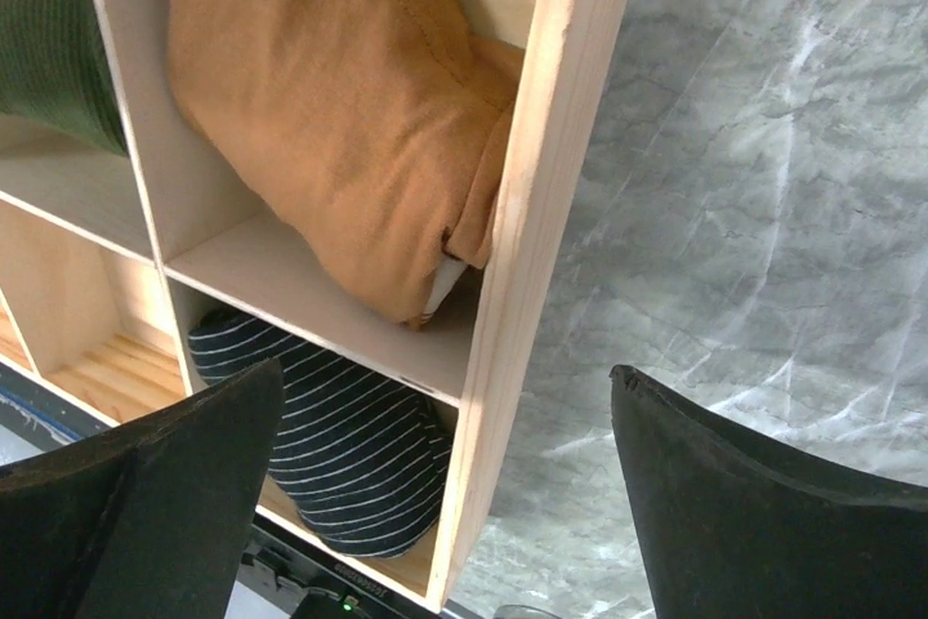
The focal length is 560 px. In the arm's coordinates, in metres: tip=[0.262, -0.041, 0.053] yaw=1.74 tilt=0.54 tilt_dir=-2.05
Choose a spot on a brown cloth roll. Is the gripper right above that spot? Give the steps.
Brown cloth roll: at (346, 96)
Going straight down, the gripper lands at: (442, 377)
Offset right in the image ~ -0.023 m
Offset up in the image ~ 0.069 m
Image right, in the arm's axes = (cos(yaw), sin(yaw)) = (cos(1.74), sin(1.74)) = (-0.168, 0.986)
Image up, in the arm's axes = (-sin(yaw), cos(yaw)) = (-0.986, -0.168)
Move = offset right * image right + offset up * image up = -0.023 * (-0.168, 0.986) + 0.069 * (-0.986, -0.168) = (-0.064, -0.034) m
Target = tip + move = (0.262, -0.041) + (-0.064, -0.034) = (0.198, -0.075) m
Distance to move = sqrt((-0.064)**2 + (-0.034)**2) = 0.072 m
Lined up (within 0.02 m)? 0.072 >= 0.02, so no
